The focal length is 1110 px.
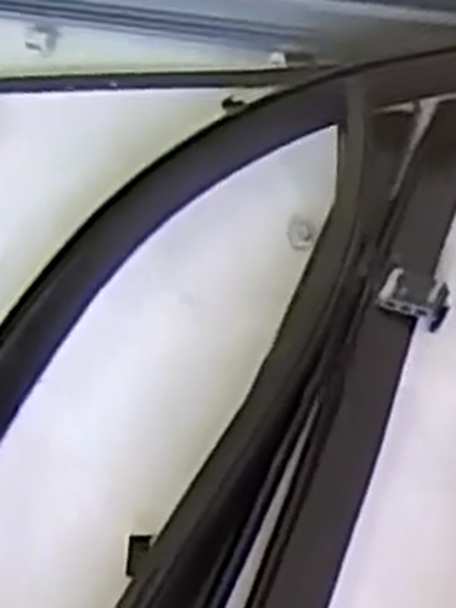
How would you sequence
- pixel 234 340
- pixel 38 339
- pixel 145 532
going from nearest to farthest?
pixel 145 532, pixel 38 339, pixel 234 340

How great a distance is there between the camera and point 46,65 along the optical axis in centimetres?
68.7

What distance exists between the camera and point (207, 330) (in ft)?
1.83

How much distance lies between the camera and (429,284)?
0.55 meters

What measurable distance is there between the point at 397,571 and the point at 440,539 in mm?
24

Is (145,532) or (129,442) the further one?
(129,442)

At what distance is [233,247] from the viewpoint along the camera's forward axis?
1.885 feet

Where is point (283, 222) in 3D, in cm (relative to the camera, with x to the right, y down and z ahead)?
(2.8, -4.1, 59.2)

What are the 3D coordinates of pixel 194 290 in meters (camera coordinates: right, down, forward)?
(-0.017, -0.006, 0.559)

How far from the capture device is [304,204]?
608 millimetres

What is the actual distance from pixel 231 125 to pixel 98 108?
104 mm

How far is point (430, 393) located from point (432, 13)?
0.861 ft

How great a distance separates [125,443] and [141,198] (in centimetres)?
12.4

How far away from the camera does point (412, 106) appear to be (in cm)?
64.2

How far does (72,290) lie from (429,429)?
0.18 m

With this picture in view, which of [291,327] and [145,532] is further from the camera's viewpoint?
[291,327]

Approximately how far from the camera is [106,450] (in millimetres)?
511

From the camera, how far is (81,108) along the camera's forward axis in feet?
2.17

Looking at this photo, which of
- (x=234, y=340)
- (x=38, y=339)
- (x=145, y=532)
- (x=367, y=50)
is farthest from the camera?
(x=367, y=50)

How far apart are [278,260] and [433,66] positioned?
142 mm

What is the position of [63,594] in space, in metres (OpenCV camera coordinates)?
(-0.066, 0.117, 0.438)

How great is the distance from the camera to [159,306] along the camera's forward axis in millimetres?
549
